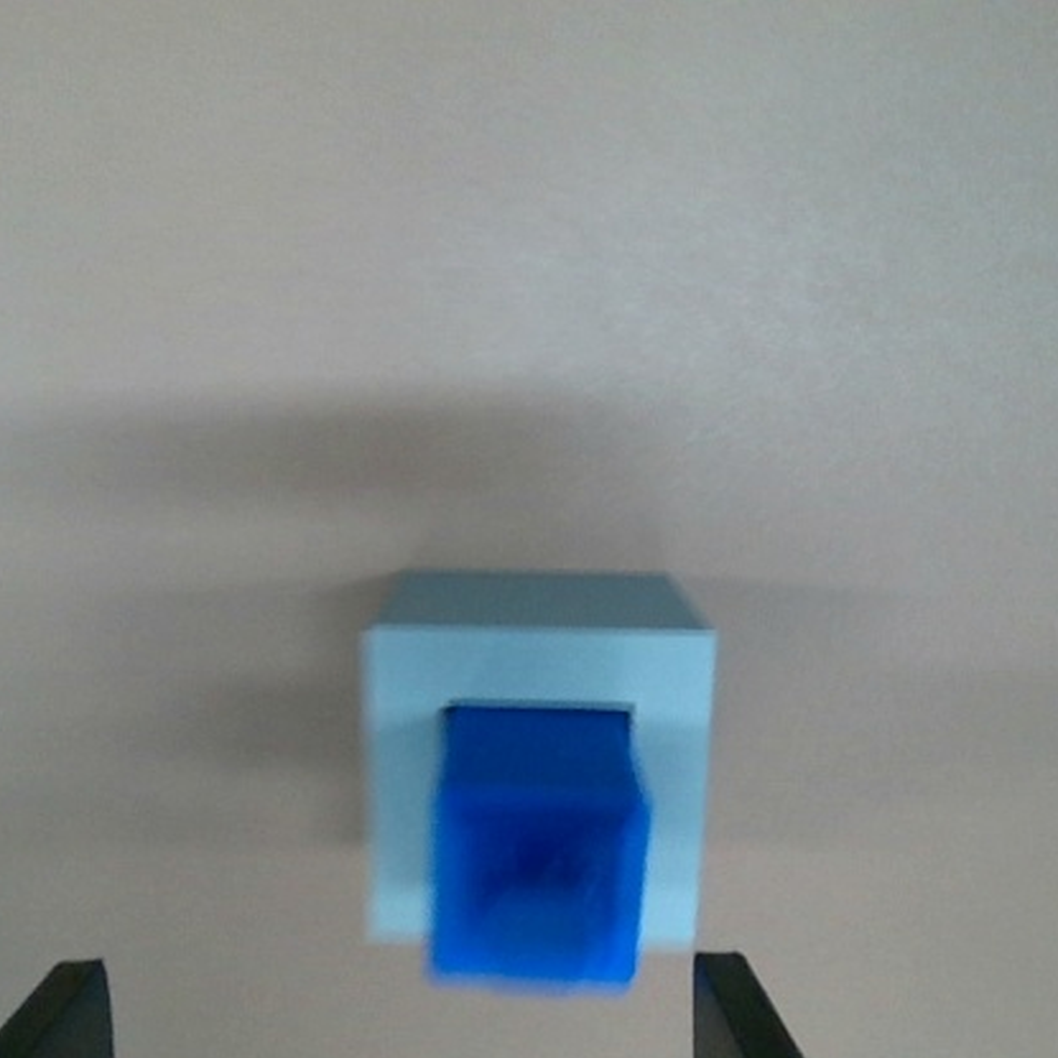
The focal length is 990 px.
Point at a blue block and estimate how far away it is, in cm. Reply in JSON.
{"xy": [544, 806], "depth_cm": 21.0}
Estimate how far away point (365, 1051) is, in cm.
37.5
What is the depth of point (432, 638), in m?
0.257
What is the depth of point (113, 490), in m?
0.328
